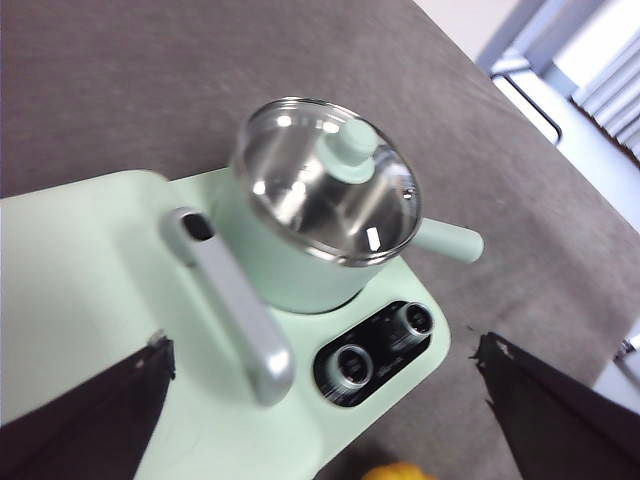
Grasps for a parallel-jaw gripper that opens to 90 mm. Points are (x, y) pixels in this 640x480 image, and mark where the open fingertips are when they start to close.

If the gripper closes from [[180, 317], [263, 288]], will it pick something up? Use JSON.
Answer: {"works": true}

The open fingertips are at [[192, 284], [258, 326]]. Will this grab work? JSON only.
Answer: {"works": false, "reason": "too_narrow"}

